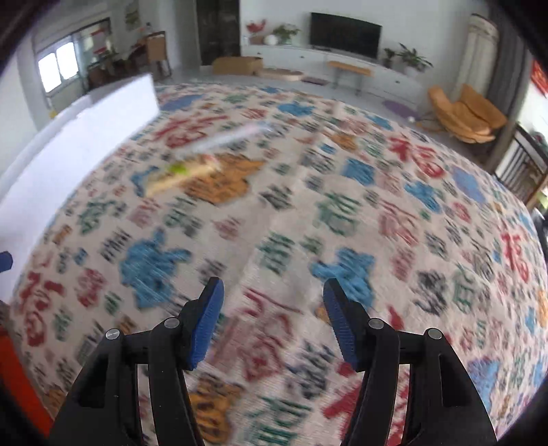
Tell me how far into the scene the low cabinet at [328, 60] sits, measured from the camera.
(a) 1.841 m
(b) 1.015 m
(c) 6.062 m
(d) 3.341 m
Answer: (a) 1.841 m
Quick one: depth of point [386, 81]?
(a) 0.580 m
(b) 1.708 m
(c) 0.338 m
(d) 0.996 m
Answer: (b) 1.708 m
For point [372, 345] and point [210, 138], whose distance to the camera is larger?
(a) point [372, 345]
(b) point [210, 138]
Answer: (b) point [210, 138]
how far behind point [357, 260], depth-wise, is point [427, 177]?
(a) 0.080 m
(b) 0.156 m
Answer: (a) 0.080 m
